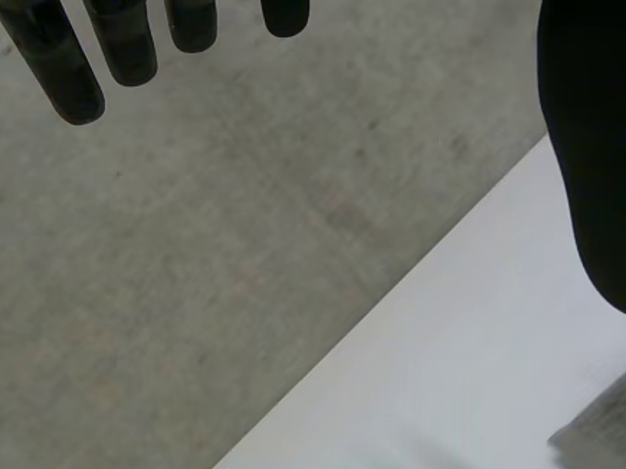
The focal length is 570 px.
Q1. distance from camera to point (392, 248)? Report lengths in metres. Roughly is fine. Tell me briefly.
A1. Point (392, 248) sits 0.71 metres from the camera.

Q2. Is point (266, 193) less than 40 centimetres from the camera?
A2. no

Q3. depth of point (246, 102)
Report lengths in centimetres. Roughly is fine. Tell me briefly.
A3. From the lens, point (246, 102) is about 66 centimetres away.

